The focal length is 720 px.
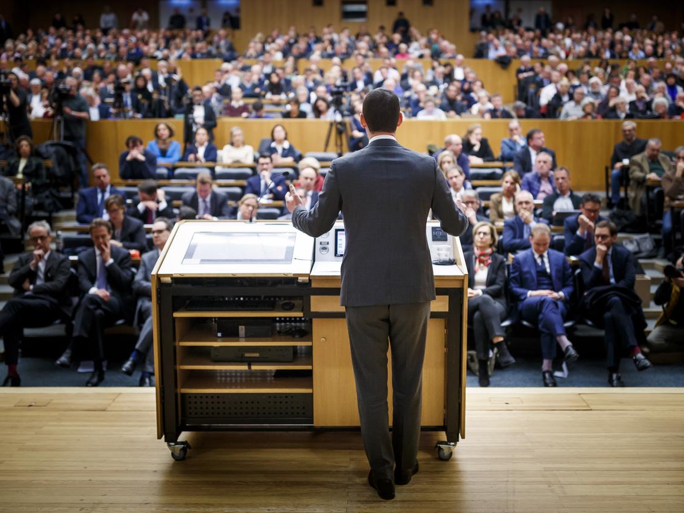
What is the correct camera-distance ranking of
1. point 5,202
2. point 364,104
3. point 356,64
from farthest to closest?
point 356,64
point 5,202
point 364,104

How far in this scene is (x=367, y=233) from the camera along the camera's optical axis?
7.80 ft

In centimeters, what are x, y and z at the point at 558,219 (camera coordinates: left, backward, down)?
(-180, -599, -31)

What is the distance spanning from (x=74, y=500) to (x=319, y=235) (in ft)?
4.12

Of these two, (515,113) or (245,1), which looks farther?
(245,1)

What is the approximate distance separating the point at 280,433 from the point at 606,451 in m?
1.34

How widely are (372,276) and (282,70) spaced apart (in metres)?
9.66

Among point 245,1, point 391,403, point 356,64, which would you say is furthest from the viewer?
point 245,1

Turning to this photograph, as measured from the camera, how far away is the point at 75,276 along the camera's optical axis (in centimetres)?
495

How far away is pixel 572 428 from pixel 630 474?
0.43m

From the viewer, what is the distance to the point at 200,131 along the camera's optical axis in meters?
7.74

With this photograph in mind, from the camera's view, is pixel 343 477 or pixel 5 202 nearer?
pixel 343 477

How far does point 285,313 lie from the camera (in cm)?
283

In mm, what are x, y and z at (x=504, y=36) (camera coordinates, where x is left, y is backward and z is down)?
(-3232, -14334, -4370)

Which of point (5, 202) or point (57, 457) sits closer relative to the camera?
point (57, 457)

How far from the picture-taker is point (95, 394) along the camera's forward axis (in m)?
3.54

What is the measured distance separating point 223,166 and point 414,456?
18.0 ft

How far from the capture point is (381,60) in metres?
12.3

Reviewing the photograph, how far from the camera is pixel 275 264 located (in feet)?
9.38

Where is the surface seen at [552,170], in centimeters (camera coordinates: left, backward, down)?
(-203, -698, -83)

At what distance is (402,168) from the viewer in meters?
2.38

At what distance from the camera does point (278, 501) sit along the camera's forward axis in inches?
98.6

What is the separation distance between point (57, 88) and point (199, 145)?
193 centimetres
